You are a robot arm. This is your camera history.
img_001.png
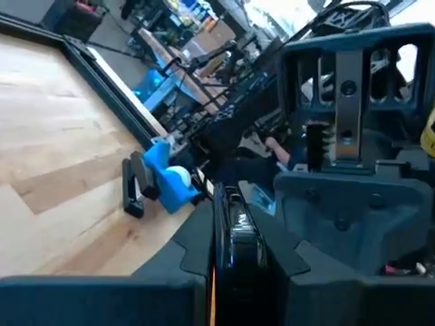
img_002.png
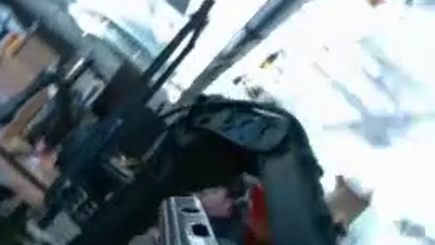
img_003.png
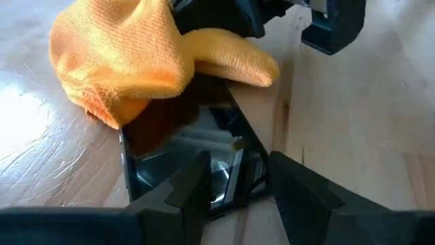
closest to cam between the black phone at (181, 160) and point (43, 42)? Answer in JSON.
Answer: {"result": "black phone at (181, 160)"}
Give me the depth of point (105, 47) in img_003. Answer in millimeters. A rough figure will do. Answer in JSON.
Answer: {"result_mm": 127}
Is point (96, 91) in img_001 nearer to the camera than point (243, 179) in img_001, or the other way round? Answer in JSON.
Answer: {"result": "point (96, 91) in img_001"}
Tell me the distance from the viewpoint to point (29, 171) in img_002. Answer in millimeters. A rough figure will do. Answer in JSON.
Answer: {"result_mm": 2088}
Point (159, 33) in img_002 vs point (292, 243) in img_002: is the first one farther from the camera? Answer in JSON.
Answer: {"result": true}
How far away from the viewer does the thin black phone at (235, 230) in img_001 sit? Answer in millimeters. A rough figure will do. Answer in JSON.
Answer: {"result_mm": 79}
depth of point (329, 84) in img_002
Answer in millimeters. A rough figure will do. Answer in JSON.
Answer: {"result_mm": 3657}
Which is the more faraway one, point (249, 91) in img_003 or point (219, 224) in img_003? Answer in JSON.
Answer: {"result": "point (249, 91) in img_003"}
